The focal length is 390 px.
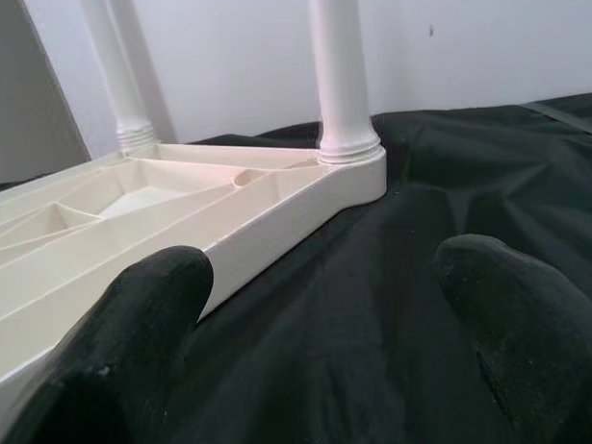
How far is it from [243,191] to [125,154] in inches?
12.32

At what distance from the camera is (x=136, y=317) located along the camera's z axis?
0.218 ft

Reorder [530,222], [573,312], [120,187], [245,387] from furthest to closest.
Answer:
1. [120,187]
2. [530,222]
3. [245,387]
4. [573,312]

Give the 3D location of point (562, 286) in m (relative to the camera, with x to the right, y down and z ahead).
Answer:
(0.048, 0.012, 0.070)

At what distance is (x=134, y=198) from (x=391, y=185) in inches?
10.86

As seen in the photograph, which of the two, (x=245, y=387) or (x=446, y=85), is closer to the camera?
(x=245, y=387)

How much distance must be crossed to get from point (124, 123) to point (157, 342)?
0.522 m

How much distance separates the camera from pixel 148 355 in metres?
0.066

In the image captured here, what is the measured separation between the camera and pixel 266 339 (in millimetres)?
181

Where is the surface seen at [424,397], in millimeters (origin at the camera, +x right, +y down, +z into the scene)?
(45, 62, 139)

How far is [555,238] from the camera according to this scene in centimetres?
21.0

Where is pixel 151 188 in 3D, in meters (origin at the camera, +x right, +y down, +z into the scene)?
(-0.166, -0.038, 0.446)

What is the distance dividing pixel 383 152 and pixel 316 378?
188mm

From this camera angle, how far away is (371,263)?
0.746ft

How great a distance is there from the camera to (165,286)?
76 millimetres

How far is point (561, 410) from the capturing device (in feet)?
0.203

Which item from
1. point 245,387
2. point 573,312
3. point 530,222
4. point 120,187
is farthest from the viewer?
point 120,187

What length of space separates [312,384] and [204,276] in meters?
0.083

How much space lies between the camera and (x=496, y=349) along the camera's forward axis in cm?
7.6

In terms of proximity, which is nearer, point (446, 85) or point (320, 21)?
point (320, 21)

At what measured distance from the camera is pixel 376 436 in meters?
0.129

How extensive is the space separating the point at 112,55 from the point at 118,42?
0.063ft
